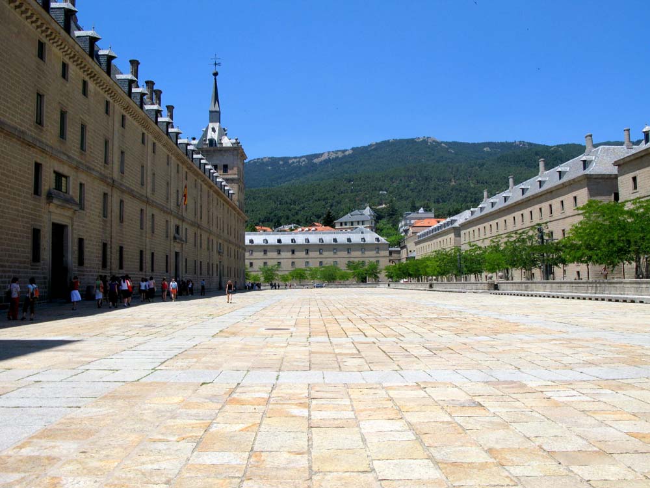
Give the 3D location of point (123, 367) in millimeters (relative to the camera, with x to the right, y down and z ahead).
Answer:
(-2954, 1818, 7934)

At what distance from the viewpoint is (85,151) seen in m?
29.4

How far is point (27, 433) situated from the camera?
463 centimetres

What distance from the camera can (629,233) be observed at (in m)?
39.2

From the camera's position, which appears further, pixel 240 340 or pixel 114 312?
pixel 114 312

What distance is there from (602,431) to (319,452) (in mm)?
2477

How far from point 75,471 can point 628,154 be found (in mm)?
58083

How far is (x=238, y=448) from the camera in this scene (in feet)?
14.0

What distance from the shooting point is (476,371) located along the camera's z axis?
25.0 feet

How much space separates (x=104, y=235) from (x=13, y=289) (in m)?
15.4

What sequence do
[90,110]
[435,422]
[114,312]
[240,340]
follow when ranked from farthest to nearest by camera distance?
[90,110]
[114,312]
[240,340]
[435,422]

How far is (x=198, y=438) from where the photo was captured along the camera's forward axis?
452 centimetres

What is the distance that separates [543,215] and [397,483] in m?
70.2

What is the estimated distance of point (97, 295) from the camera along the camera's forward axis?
2459cm

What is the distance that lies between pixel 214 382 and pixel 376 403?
7.36 ft

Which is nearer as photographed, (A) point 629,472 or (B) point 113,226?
(A) point 629,472

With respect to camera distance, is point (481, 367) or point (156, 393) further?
point (481, 367)

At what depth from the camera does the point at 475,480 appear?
3596mm

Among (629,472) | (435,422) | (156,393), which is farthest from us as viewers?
(156,393)

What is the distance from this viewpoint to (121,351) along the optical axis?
32.2ft

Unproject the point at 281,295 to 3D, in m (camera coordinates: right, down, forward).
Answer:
(-4.45, 5.17, 54.75)

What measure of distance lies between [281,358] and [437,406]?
3909mm

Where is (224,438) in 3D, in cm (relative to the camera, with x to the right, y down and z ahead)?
(-84, 163, 454)
